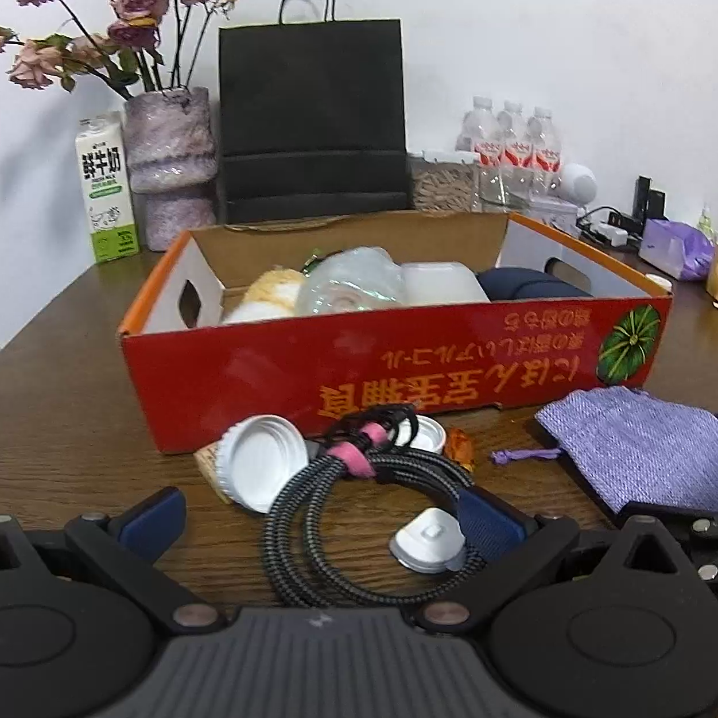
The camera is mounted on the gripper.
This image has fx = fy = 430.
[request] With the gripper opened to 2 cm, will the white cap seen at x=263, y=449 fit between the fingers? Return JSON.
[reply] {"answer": false}
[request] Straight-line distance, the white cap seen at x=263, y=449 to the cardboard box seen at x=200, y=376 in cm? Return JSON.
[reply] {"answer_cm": 4.4}
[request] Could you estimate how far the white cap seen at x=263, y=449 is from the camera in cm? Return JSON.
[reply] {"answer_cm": 18.0}
